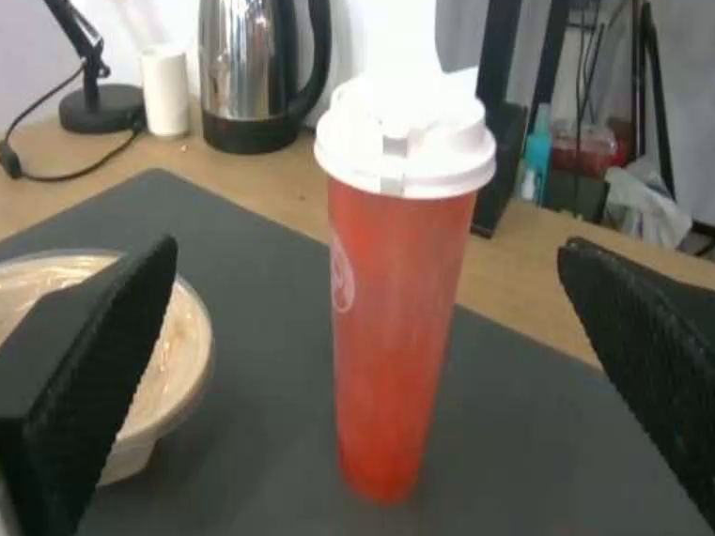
**Question:** Estimate the camera's range to the spot at pixel <377, 392>. Give it in cm.
**Answer:** 25.4

**Question:** What distance separates the spot at pixel <520, 404> from the camera in cm?
**Answer:** 37.0

**Question:** Taking depth into account, what's the distance between the spot at pixel <377, 392> and the spot at pixel <530, 189> in cm?
**Answer:** 70.7

**Question:** How far away from the viewer does the spot at pixel <612, 304> sit in cm?
**Answer:** 10.5

